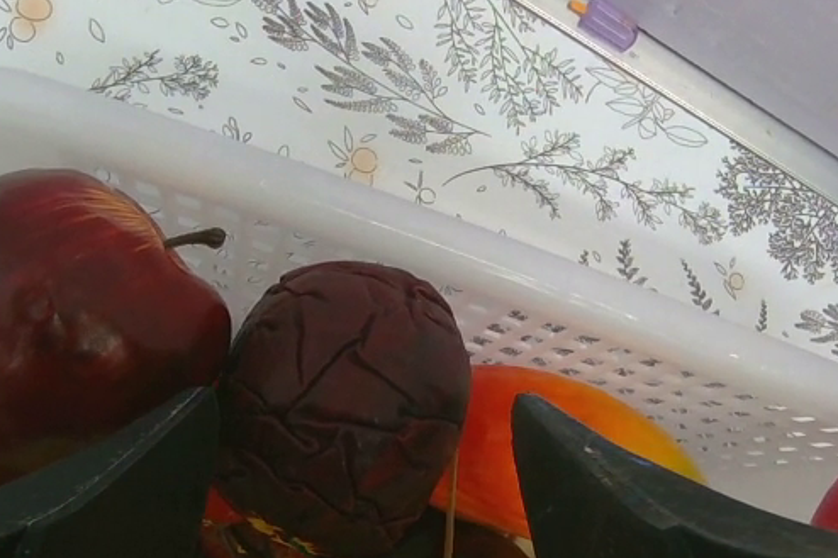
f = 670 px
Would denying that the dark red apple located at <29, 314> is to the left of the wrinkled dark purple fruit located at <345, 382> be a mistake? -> Yes.
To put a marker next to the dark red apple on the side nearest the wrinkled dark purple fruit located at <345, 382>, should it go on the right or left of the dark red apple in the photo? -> Right.
